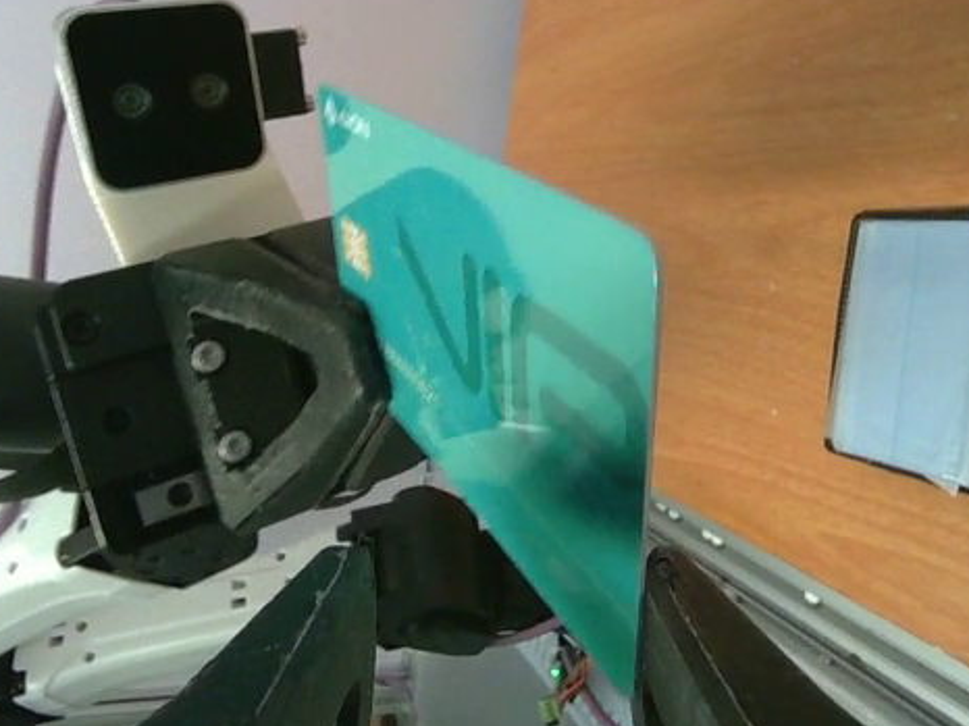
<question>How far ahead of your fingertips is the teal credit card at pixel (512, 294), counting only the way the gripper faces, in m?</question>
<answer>0.009</answer>
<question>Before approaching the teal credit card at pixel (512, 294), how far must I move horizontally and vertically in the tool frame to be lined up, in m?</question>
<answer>right 0.001, up 0.034</answer>
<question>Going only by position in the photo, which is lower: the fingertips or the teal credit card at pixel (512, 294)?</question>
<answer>The fingertips</answer>
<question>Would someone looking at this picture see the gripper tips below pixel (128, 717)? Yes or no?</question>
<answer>No</answer>
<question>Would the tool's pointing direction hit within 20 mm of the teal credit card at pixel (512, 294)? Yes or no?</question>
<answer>No</answer>
